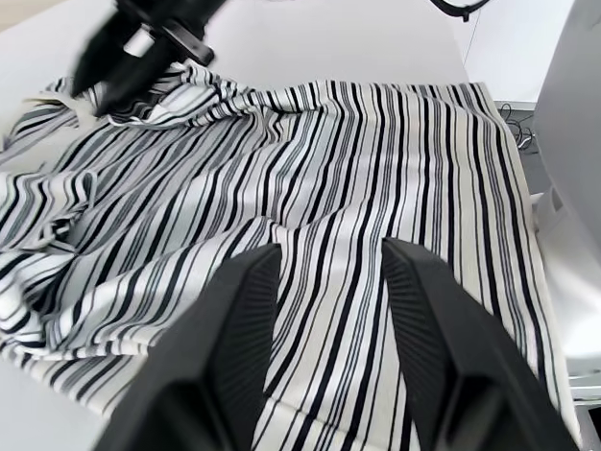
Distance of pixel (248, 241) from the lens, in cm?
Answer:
Roughly 17.9 cm from the viewpoint.
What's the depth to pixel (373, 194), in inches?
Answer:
Somewhere near 8.1 in.
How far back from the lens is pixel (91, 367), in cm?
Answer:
13.8 cm, roughly.
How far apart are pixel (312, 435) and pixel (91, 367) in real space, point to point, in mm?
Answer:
That's roughly 107 mm.
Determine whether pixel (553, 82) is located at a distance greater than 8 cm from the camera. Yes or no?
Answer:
yes
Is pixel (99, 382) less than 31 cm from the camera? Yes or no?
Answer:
yes
